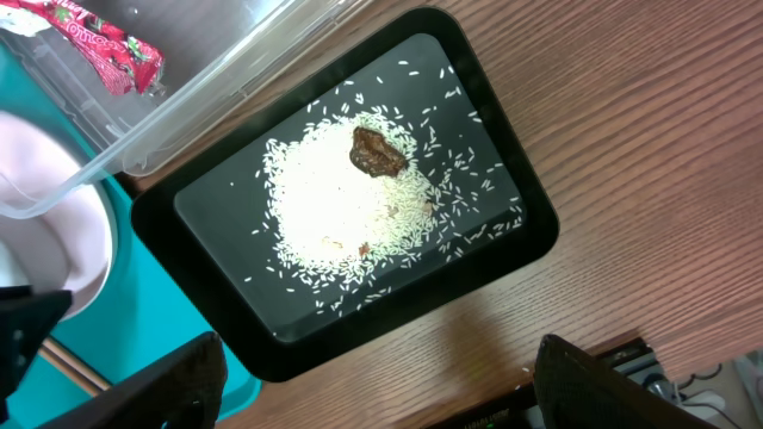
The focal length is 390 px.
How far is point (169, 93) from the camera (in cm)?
29.1
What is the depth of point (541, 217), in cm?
29.0
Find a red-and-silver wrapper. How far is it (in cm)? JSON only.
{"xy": [125, 60], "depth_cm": 24.1}
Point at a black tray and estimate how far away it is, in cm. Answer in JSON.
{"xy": [197, 215], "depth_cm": 32.2}
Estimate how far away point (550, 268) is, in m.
0.318
